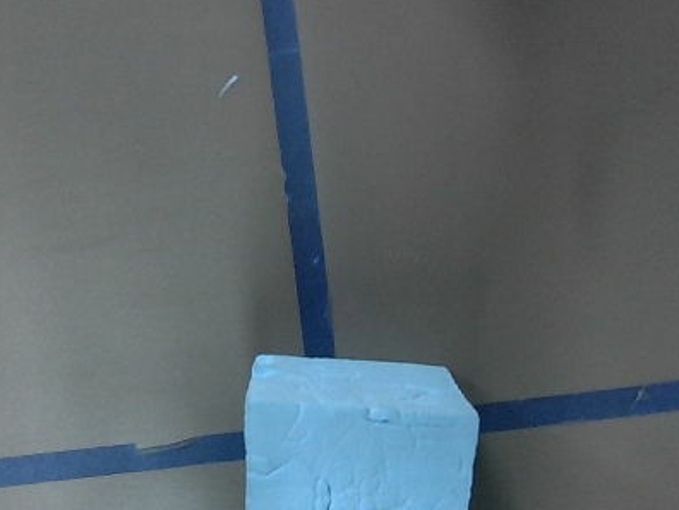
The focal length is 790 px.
**what's the real distance the point at x=211, y=256 to the point at x=458, y=291**
about 7.8 centimeters

**From the point at x=151, y=491, how far is the point at x=624, y=416?**
about 15.4 centimeters

**What's the depth to the point at x=268, y=306?**
about 24.8 centimeters

**What is the distance between the camera and the point at x=211, y=256?**
about 24.6 centimeters

**what's the real distance the point at x=336, y=30 to the point at x=594, y=323**
about 11.9 centimeters

**Say the depth of the point at x=624, y=416.**
about 25.5 centimeters

